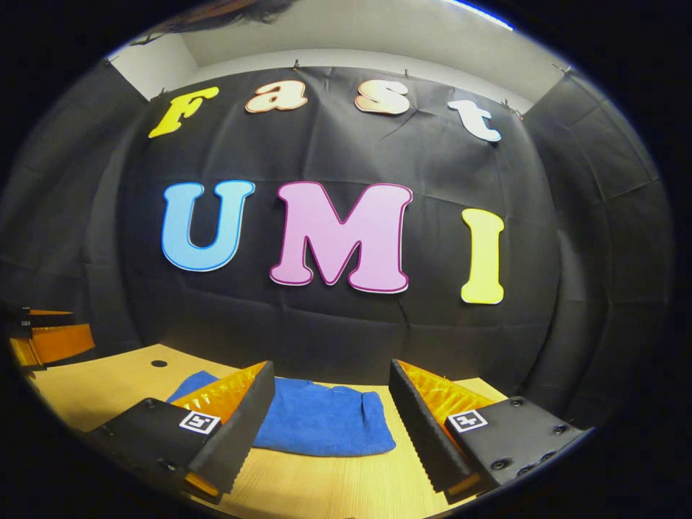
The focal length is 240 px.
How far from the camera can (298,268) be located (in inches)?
21.83

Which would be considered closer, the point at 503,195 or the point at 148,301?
the point at 148,301

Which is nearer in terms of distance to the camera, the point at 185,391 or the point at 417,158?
the point at 185,391

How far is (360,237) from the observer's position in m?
0.560

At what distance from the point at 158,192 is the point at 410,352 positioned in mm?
950

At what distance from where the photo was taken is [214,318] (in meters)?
0.549

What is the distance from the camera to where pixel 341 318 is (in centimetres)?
55.1

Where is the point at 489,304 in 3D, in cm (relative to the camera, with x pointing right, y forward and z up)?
(42.0, 56.4, -14.3)

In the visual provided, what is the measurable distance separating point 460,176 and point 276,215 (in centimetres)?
56.2

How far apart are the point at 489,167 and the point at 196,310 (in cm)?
106.4

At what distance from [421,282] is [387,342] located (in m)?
0.192

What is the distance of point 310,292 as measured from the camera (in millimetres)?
554

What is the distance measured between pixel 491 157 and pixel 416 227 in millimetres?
470

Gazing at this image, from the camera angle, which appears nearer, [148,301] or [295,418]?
[295,418]

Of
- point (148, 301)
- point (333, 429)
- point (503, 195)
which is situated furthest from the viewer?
point (503, 195)

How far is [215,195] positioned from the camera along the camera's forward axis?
0.568m

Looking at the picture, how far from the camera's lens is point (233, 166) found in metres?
0.585

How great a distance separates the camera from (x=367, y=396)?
0.455 m

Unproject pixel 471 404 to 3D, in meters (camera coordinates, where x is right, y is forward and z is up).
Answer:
(0.058, 0.071, -0.071)

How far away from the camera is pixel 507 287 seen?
1.874 feet

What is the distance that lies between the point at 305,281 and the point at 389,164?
432 mm

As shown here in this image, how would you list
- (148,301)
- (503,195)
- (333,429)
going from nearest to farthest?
(333,429), (148,301), (503,195)

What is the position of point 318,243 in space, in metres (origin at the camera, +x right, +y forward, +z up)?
(-0.067, 0.557, 0.045)
